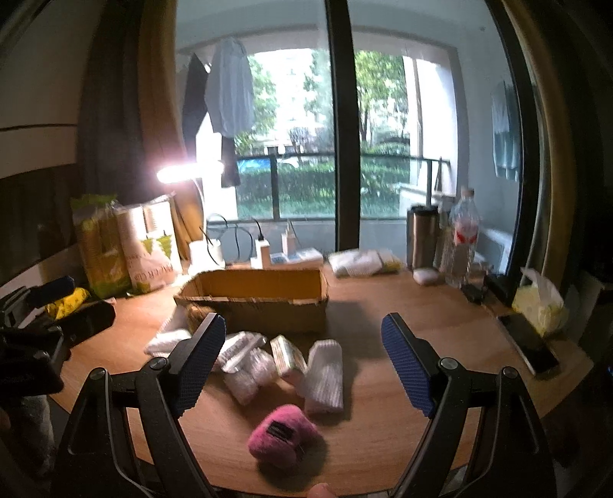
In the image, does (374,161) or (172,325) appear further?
(374,161)

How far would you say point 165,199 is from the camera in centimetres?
50.0

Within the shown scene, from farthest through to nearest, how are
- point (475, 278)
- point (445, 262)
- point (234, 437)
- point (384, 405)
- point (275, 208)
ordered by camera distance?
1. point (275, 208)
2. point (445, 262)
3. point (475, 278)
4. point (384, 405)
5. point (234, 437)

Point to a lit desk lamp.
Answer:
[188, 170]

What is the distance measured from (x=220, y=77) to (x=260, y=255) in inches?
47.66

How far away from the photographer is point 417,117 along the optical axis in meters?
1.927

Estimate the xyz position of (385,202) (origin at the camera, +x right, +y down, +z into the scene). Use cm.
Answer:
(85.3, -49.6, 230.5)

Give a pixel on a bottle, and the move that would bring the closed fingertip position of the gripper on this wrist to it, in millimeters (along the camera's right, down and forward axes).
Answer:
(464, 238), offset (346, -62, 293)

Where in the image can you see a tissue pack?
[540,306]

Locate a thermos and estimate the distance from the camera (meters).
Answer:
(421, 236), 0.531 meters

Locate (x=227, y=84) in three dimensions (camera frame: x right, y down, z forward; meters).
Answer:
(-0.469, -1.022, 1.143)

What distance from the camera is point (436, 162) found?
6.690 feet

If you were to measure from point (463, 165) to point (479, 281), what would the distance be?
6.341ft

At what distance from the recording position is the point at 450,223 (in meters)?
0.520

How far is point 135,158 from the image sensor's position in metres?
0.511

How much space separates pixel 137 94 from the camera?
0.435 meters

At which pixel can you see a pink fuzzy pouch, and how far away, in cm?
(283,433), 18.0 cm

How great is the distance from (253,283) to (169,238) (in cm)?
25.0

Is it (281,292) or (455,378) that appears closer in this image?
(455,378)

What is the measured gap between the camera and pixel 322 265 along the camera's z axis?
64.6 cm

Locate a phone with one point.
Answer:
(532, 340)

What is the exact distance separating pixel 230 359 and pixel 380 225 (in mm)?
2075

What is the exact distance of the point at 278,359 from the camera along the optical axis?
270 millimetres
